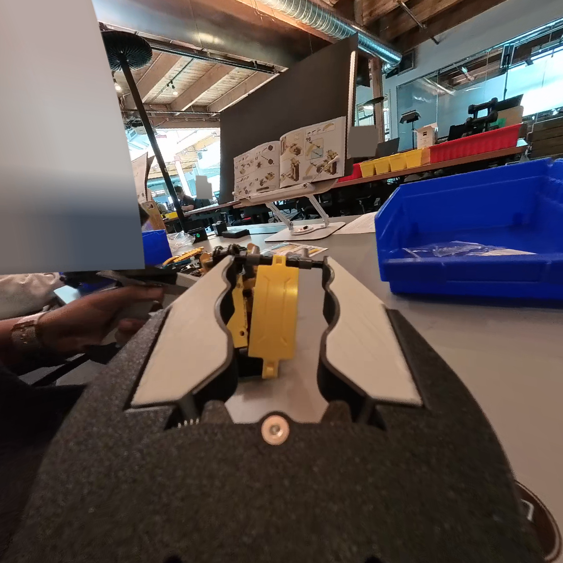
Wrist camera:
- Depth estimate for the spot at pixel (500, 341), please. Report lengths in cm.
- Approximately 20.3 centimeters
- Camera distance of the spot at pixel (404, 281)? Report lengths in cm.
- Approximately 27.7 centimeters
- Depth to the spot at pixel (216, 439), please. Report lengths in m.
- Approximately 0.051 meters
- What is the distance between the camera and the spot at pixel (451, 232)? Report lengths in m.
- Approximately 0.453 meters
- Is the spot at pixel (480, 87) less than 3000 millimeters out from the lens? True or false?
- False
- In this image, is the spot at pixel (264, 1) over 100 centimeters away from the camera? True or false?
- True
